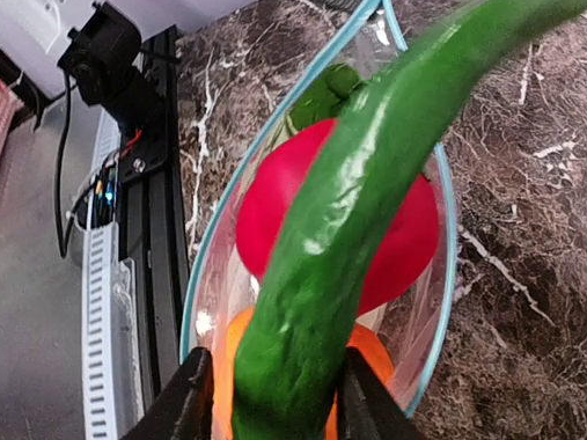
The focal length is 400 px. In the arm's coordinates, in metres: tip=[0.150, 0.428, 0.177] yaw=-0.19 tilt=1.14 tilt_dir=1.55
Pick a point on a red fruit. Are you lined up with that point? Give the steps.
Red fruit: at (276, 197)
Spot straight below the gripper: (275, 365)
Error right in the image ≈ 0.000 m
Error up in the image ≈ 0.055 m
Image right, in the arm's axes = (cos(yaw), sin(yaw)) = (cos(-0.19), sin(-0.19)) = (0.982, -0.189)
Image up, in the arm's axes = (-sin(yaw), cos(yaw)) = (0.189, 0.982)
Move = error right × image right + error up × image up = 0.000 × (0.982, -0.189) + 0.055 × (0.189, 0.982) = (0.010, 0.054) m
Target = tip + move = (0.150, 0.428) + (0.010, 0.054) = (0.160, 0.482) m
Length of the move = √(0.010² + 0.054²) = 0.055 m
Lined up (within 0.02 m)? 0.055 ≥ 0.02, so no
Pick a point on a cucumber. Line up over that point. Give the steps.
Cucumber: at (350, 197)
Spot straight below the gripper: (275, 365)
Error right in the image ≈ 0.029 m
Error up in the image ≈ 0.023 m
Image right, in the arm's axes = (cos(yaw), sin(yaw)) = (cos(-0.19), sin(-0.19)) = (0.982, -0.189)
Image up, in the arm's axes = (-sin(yaw), cos(yaw)) = (0.189, 0.982)
Move = error right × image right + error up × image up = 0.029 × (0.982, -0.189) + 0.023 × (0.189, 0.982) = (0.033, 0.017) m
Target = tip + move = (0.150, 0.428) + (0.033, 0.017) = (0.183, 0.445) m
Length of the move = √(0.033² + 0.017²) = 0.037 m
Already lined up (within 0.02 m)? 0.037 ≥ 0.02, so no
